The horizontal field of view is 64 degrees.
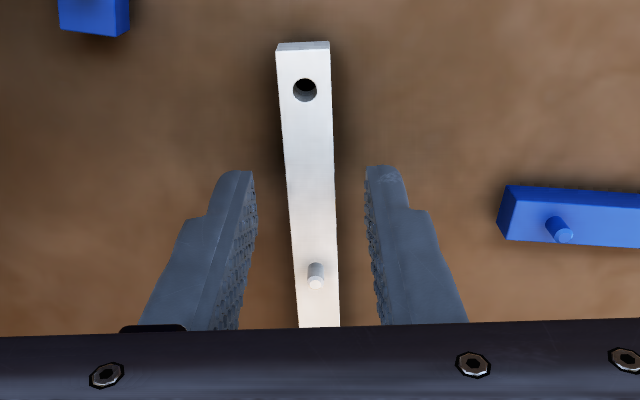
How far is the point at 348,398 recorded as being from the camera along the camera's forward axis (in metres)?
0.065

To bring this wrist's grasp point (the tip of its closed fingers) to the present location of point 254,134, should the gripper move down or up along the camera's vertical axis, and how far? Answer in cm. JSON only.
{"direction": "up", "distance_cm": 2.1}

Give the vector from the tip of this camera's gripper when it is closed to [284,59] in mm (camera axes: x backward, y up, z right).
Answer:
(15, 40, -7)

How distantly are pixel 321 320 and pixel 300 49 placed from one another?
102 millimetres

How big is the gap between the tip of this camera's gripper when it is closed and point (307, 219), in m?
0.013

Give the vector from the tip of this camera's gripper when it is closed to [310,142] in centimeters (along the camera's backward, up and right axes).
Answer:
(0.3, 1.7, 0.0)

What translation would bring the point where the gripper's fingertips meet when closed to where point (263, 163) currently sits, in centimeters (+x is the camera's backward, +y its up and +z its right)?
(-1.4, 1.1, -1.7)

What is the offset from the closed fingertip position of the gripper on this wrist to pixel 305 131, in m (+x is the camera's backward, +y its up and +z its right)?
(0.005, 0.020, -0.001)

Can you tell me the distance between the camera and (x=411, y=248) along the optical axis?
11.6cm

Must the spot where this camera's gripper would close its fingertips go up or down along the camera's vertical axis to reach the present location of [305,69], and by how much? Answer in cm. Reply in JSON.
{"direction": "up", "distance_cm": 3.7}

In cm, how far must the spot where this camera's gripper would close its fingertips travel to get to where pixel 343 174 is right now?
2.1

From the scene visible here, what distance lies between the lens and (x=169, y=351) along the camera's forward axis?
7.4 cm

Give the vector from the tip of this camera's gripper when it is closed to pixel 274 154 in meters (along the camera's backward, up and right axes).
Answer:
(-0.012, 0.014, -0.013)

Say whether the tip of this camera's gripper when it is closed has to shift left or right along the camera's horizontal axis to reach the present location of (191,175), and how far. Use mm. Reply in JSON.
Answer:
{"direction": "left", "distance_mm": 42}

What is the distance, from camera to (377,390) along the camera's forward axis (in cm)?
6.6

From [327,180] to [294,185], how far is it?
1.1 cm

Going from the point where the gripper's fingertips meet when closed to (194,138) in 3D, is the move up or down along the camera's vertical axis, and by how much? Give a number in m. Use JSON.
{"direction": "up", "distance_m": 0.019}

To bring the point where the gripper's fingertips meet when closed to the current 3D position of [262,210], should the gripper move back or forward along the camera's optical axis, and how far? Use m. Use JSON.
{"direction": "forward", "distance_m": 0.023}

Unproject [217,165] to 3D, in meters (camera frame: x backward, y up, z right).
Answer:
(-0.178, 0.012, -0.036)
